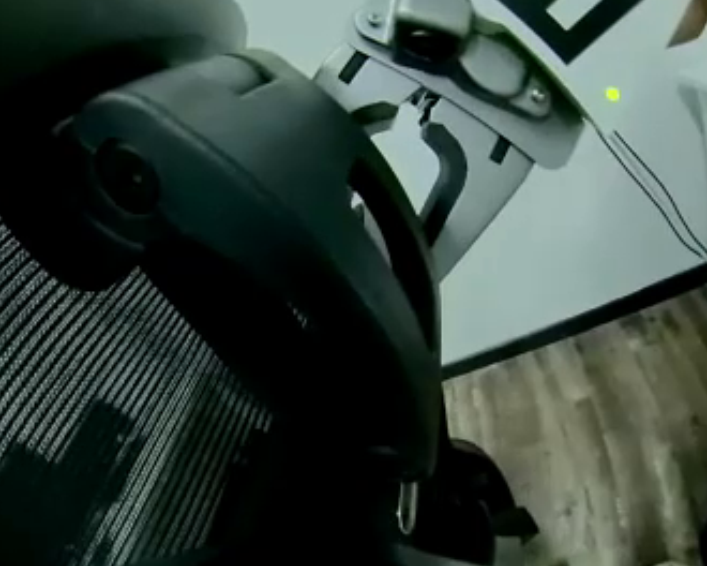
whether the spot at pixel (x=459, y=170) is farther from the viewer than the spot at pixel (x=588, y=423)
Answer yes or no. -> no
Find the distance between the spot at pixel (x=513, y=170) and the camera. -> Maybe 0.144 m.
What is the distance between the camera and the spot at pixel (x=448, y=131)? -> That's 0.143 m.
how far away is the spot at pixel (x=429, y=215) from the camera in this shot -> Looks like 0.168 m.
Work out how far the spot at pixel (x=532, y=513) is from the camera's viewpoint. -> 0.758 m, roughly.
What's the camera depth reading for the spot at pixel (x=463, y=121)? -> That's 0.139 m.
